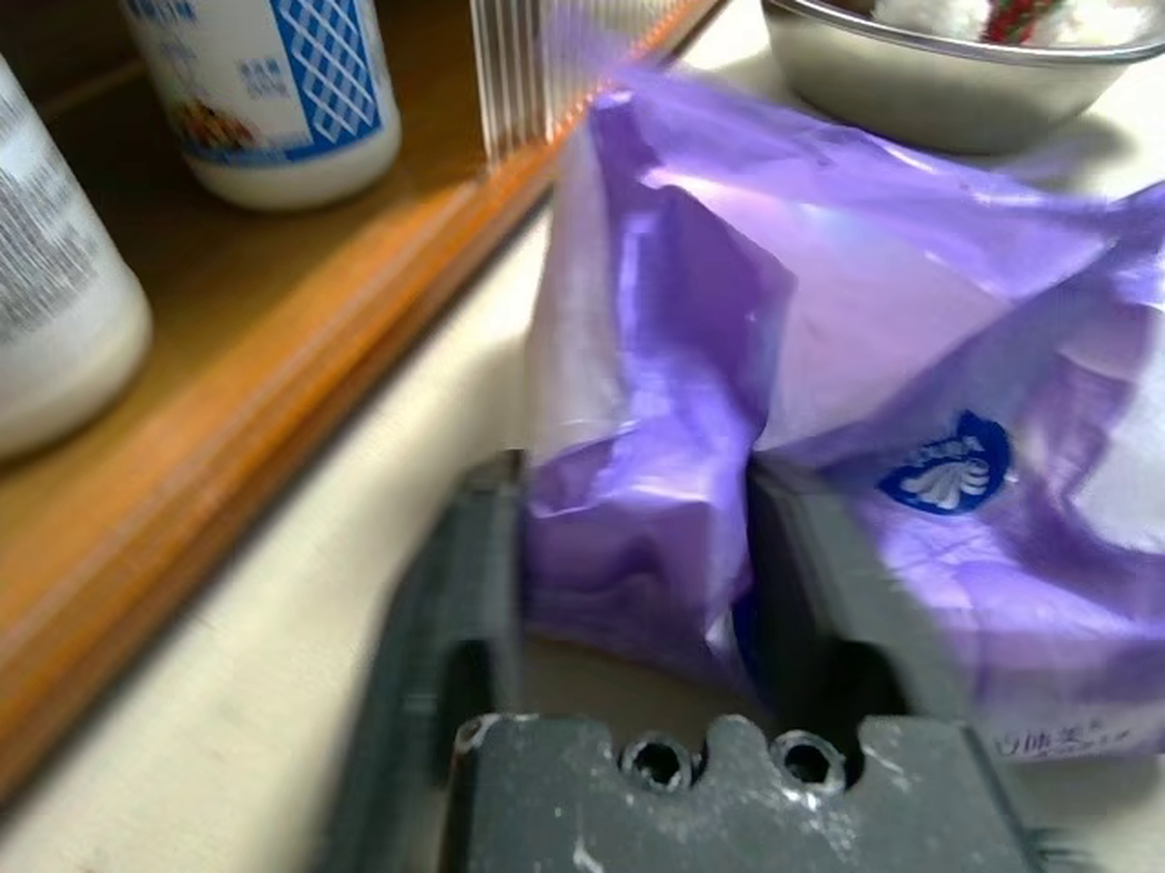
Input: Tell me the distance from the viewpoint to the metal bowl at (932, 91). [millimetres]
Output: 234 millimetres
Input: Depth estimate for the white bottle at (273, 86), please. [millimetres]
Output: 163 millimetres
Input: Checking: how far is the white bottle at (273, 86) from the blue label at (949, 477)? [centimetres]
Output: 16.5 centimetres
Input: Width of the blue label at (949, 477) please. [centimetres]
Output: 1.2 centimetres
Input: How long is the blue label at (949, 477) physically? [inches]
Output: 0.7 inches
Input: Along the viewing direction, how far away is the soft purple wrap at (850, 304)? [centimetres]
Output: 9.5 centimetres
